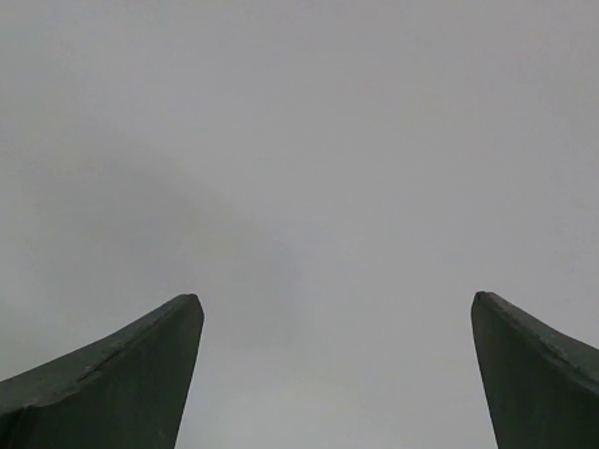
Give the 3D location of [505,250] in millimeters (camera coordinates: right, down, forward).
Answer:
(149, 19, 365)

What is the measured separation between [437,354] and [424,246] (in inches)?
2.98

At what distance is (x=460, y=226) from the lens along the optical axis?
0.36 meters

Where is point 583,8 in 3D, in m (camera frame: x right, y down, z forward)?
(0.223, -0.169, 0.395)

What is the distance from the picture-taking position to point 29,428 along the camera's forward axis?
70 millimetres

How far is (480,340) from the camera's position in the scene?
0.455 ft

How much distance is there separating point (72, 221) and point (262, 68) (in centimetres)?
15.9

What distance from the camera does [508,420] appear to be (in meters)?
0.12

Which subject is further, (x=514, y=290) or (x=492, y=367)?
(x=514, y=290)

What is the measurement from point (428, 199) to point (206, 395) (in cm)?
19.9

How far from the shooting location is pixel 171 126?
35.1 centimetres

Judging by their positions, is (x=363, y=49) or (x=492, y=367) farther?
(x=363, y=49)

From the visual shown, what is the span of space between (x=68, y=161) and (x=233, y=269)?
12.4 cm

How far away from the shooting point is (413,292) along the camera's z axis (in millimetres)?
355

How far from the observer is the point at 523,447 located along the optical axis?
0.10 metres

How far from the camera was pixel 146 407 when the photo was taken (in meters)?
0.11

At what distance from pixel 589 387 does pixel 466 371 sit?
0.29 metres

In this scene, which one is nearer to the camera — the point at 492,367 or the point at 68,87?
the point at 492,367

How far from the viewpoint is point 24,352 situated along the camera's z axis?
1.073 ft

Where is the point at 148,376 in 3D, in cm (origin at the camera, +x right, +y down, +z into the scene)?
(-3.2, 3.2, 11.1)

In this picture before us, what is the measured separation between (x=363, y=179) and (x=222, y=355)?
151 millimetres
